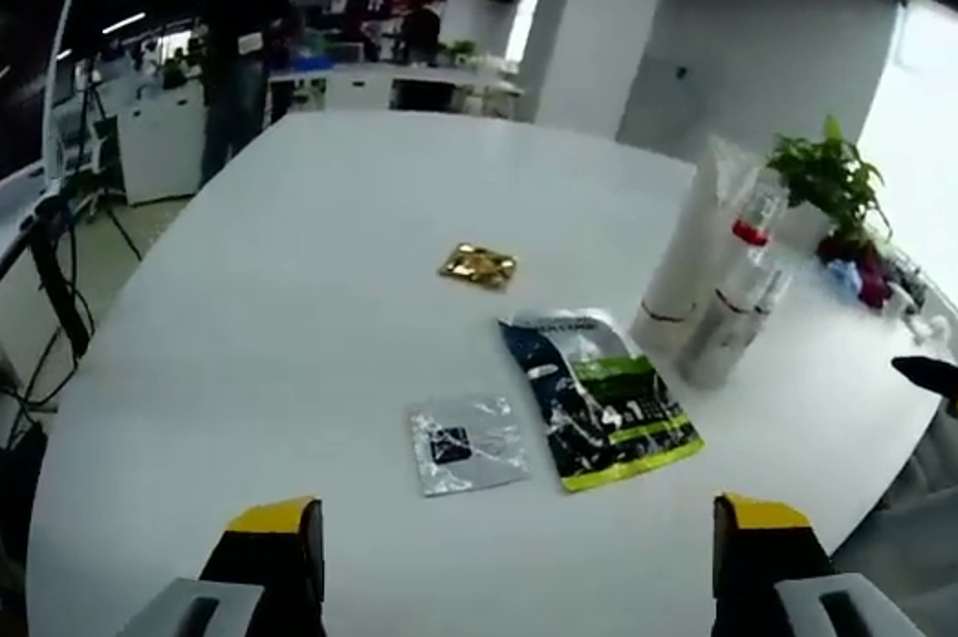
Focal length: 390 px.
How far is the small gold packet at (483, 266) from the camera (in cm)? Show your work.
Physical size: about 6.6 cm
Endpoints: (447, 257), (513, 274)
Size in pixels = sqrt((513 - 447)^2 + (274 - 257)^2) = 68 px
Depth = focal length * physical size / size in pixels = 390 * 6.6 / 68 = 37.9 cm
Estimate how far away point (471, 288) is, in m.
0.339
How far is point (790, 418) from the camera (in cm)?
29.6
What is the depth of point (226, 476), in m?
0.166
